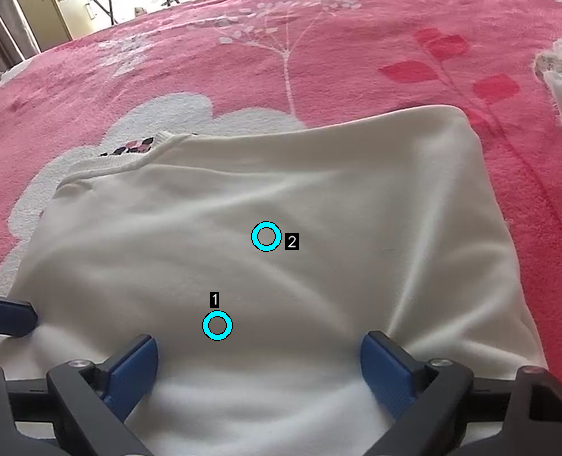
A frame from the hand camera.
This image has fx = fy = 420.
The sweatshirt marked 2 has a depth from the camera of 18.2 centimetres.
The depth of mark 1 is 15.6 centimetres.
